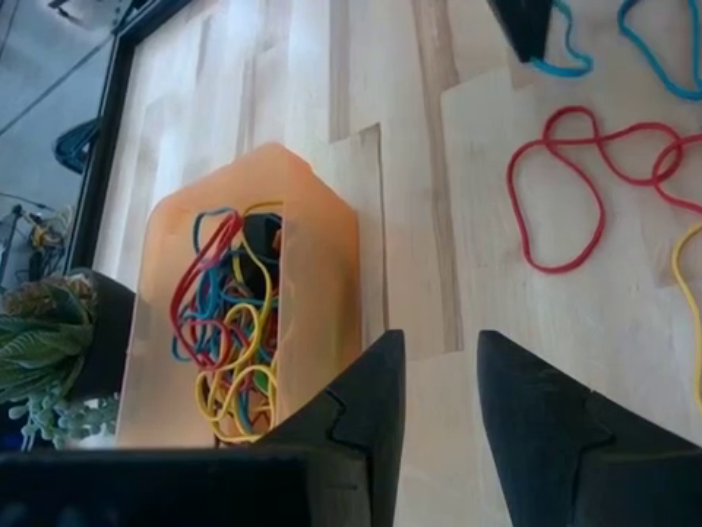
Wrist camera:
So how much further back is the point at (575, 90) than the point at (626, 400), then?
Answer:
5.0 centimetres.
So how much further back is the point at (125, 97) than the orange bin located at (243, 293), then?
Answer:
30.9 centimetres.
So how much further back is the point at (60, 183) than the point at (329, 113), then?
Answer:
256.5 centimetres.
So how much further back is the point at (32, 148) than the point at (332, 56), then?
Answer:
296.3 centimetres.
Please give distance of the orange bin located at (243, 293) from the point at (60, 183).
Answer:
311.9 centimetres.
